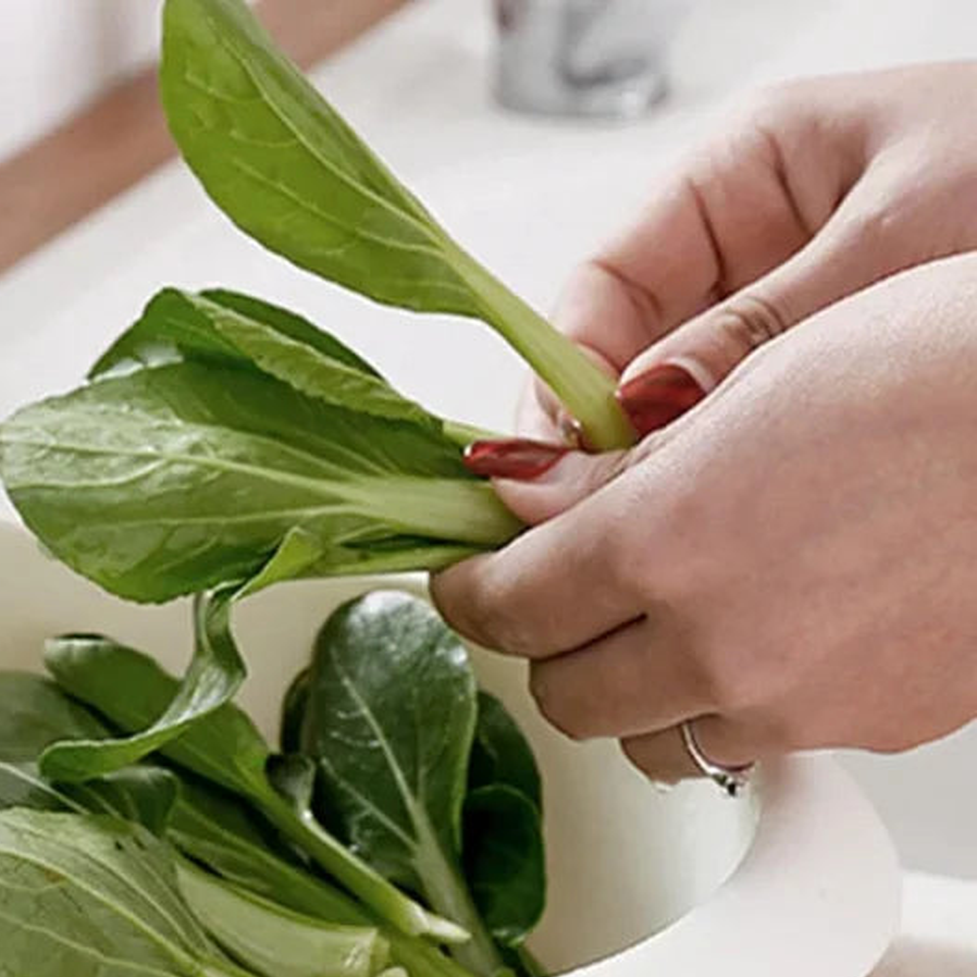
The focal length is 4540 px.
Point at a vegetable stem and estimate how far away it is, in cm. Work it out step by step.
Pixel: (354, 870)
Opposite edges: (250, 792), (459, 944)
Size in pixels = √((459 - 250)² + (944 - 792)²) = 258 px
Real size ≈ 5.2 cm
Distance = focal length × real size / size in pixels = 4540 × 5.2 / 258 = 91.5 cm
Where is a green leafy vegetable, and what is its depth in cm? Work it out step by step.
Pixel: (234, 483)
Opposite edges: (0, 465), (519, 524)
Size in pixels = √((519 - 0)² + (524 - 465)²) = 522 px
Real size ≈ 10.0 cm
Distance = focal length × real size / size in pixels = 4540 × 10.0 / 522 = 87.0 cm
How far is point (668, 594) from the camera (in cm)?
83.4
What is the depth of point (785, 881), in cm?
84.2
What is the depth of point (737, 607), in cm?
82.9
